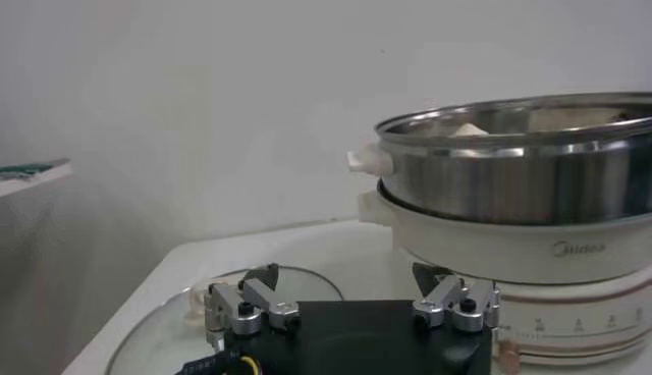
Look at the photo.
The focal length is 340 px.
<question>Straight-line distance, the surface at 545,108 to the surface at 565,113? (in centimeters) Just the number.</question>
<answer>2.6</answer>
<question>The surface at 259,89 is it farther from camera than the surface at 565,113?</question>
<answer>Yes</answer>
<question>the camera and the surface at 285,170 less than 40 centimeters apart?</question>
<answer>No</answer>
